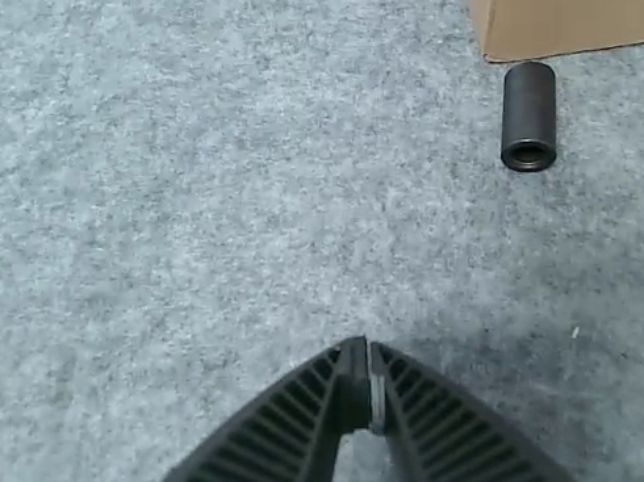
<question>How wide must the gripper open to fit around the sleeve at [529, 116] (mm)? Reply in plain English.</question>
<answer>The true width of the sleeve at [529, 116] is 18 millimetres.</answer>
<question>Need depth of the sleeve at [529, 116] from the camera. Give it in mm. Reply in plain English.</question>
<answer>From where the picture was taken, the sleeve at [529, 116] is about 197 millimetres away.</answer>
<question>Please, the length of the sleeve at [529, 116] (mm)? Reply in plain English.</question>
<answer>The estimate for the length of the sleeve at [529, 116] is 38 millimetres.</answer>
